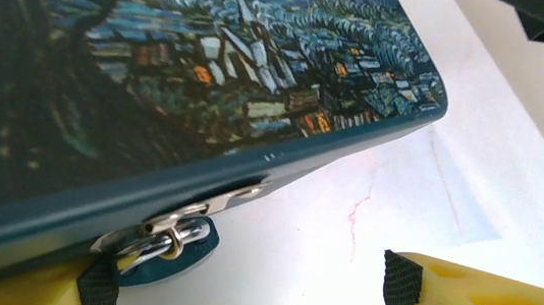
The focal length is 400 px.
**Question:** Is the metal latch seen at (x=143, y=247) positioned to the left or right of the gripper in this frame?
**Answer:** Left for the metal latch seen at (x=143, y=247).

